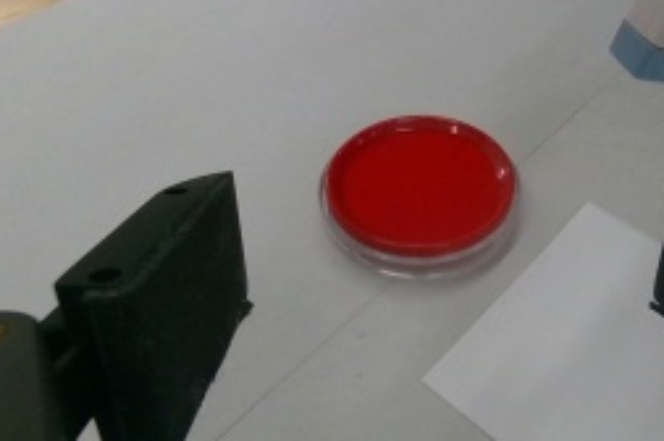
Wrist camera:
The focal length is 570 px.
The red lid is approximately 3.0in in width.
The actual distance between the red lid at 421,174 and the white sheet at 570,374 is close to 3.9in.
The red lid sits 9.3in from the camera.
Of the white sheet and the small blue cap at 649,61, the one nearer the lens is the small blue cap.
